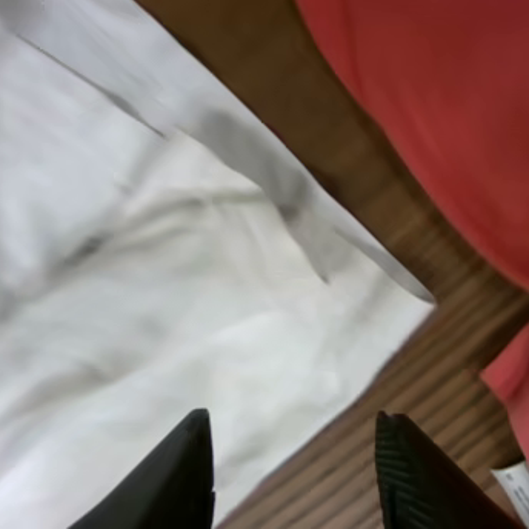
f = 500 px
Estimate the left/right move needed to align the gripper with the white care label.
3.3 in to the right
In the approach direction, what's the distance between the fingertips and the white care label?
2.8 in
find the forward offset of the white cloth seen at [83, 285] from the fingertips along the gripper's axis
4.5 in
The white cloth, relative to the gripper: left side or right side?
left
